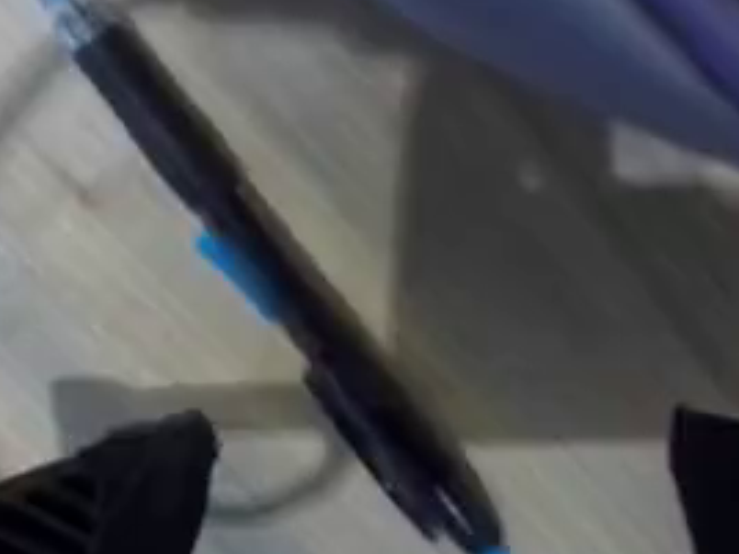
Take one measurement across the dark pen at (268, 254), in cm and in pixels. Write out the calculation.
Real span ≈ 1.3 cm
Opposite edges: (236, 280), (291, 238)
Apparent span = √((291 - 236)² + (280 - 238)²) = 69 px
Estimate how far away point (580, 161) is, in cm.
19.4
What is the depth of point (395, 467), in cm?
21.2
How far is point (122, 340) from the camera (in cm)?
20.9
